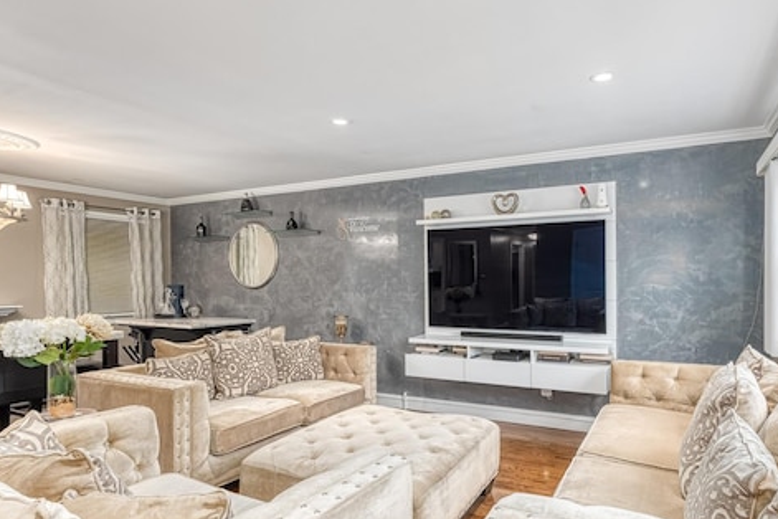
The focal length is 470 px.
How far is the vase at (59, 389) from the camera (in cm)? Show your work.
Endpoints: (61, 360), (60, 419)
Actual size ~ 26.4 cm
Size in pixels = sqrt((61 - 60)**2 + (419 - 360)**2) = 59 px
Depth = focal length * actual size / size in pixels = 470 * 26.4 / 59 = 210.3 cm
